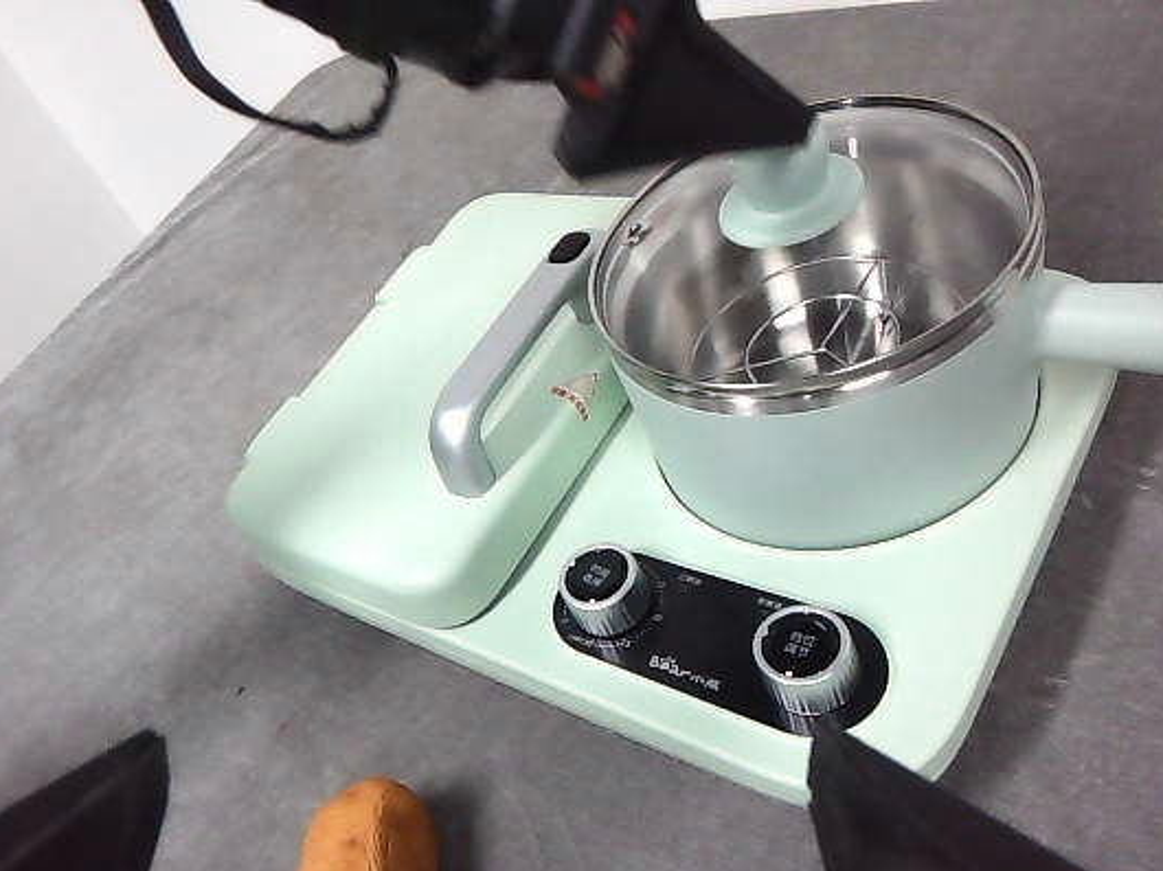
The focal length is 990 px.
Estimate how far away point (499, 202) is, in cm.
56.9
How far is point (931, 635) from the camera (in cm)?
34.6
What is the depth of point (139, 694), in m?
0.569
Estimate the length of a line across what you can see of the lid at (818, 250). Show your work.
Actual size ≈ 8.5 cm
Endpoints: (776, 151), (877, 388)
Apparent size = √((877 − 776)² + (388 − 151)²) = 258 px
